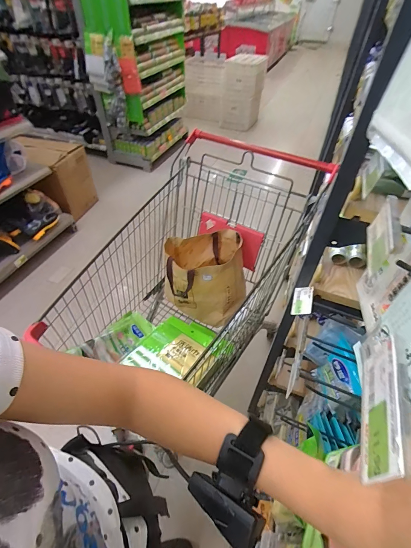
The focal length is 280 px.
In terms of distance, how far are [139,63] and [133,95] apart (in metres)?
0.223

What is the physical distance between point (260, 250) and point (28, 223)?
152.2 centimetres

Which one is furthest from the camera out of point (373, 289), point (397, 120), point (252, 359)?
point (252, 359)

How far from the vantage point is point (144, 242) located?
3.372 ft

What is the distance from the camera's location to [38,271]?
183.2cm

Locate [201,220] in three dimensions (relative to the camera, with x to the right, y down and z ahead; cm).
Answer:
(-1.4, -21.0, 110.4)

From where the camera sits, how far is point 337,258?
713 millimetres

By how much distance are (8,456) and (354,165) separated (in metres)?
0.541

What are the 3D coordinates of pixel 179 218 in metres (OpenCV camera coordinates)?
(-0.107, -0.228, 1.168)

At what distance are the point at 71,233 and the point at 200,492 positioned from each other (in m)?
2.152

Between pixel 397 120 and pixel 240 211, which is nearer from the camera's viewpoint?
pixel 397 120

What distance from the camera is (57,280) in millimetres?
1848

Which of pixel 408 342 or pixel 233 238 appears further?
pixel 233 238

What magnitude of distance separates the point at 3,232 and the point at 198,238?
1.383 metres

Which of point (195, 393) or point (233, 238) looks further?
point (233, 238)

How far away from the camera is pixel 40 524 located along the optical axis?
0.646ft

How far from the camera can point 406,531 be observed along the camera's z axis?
0.192m

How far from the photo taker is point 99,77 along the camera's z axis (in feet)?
7.581

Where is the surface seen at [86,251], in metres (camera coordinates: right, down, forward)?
(-0.835, -0.160, 1.979)

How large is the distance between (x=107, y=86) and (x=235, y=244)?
2.096 metres

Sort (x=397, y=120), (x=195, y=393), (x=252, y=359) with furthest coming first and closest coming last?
(x=252, y=359), (x=397, y=120), (x=195, y=393)

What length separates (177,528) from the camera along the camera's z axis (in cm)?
105.1

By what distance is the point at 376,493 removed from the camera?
0.208 meters
